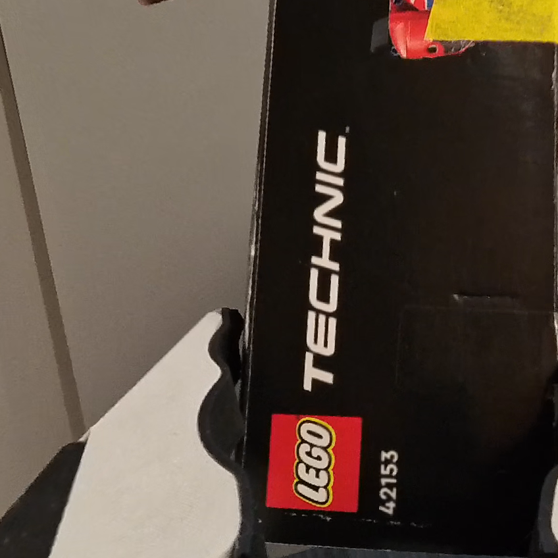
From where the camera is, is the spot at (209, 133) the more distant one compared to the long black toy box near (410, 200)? yes
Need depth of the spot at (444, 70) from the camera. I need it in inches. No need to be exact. 5 inches
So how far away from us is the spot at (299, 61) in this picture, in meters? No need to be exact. 0.13 meters
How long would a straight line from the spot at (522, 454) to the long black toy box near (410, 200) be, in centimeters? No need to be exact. 6 centimeters
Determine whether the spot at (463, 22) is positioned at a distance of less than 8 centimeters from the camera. no
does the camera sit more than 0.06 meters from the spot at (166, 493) yes
